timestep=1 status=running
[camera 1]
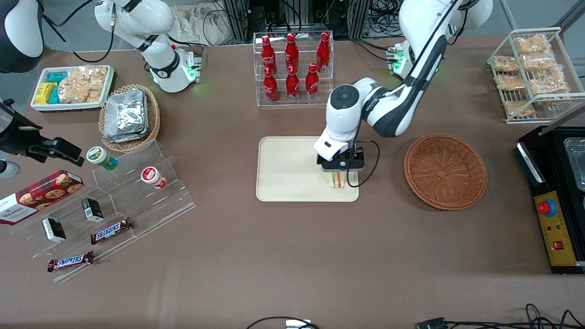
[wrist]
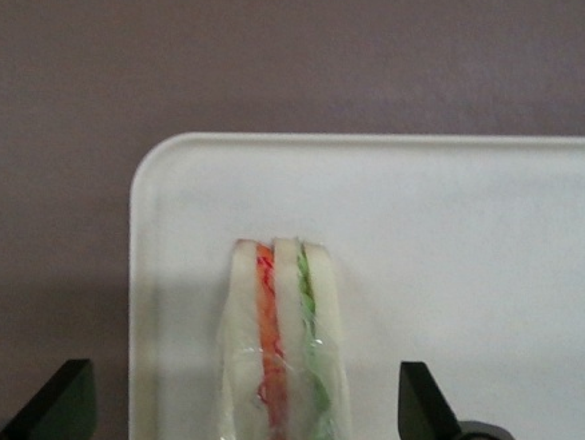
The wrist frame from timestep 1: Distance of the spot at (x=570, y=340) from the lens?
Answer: 26.3cm
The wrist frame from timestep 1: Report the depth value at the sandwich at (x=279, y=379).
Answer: 22.5cm
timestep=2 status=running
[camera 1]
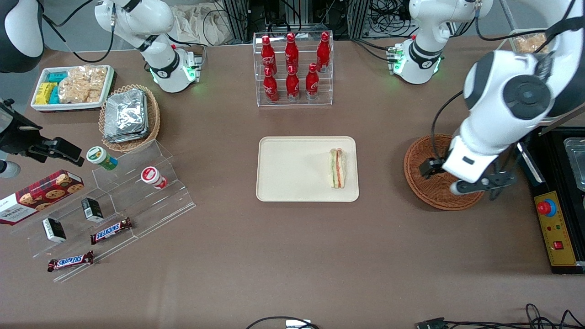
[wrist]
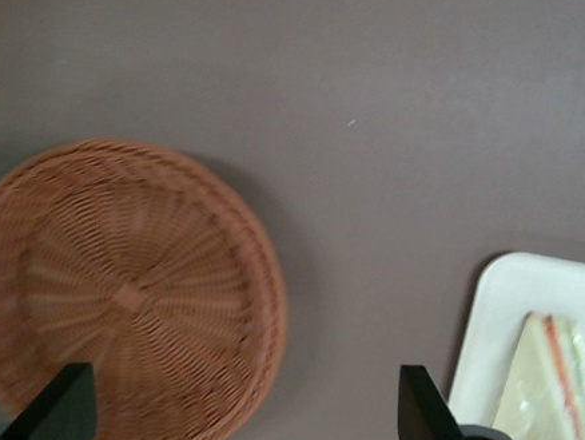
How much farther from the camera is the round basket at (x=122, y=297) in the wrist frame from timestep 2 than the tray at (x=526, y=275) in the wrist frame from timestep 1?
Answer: 21.9cm
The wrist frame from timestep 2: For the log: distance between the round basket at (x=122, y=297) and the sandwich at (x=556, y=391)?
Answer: 41.2cm
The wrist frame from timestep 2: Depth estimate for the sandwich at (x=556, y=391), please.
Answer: 48.4cm
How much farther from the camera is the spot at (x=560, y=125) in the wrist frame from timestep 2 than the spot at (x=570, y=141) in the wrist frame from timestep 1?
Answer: 18.6cm
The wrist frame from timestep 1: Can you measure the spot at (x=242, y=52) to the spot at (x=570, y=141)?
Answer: 17.2cm
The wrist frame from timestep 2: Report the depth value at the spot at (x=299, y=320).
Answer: 49.2cm
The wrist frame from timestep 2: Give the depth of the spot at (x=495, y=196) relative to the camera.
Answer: 45.8cm
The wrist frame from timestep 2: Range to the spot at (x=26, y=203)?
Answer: 45.1cm
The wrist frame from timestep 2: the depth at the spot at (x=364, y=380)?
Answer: 50.0cm
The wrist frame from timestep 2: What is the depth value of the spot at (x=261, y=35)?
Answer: 44.5cm
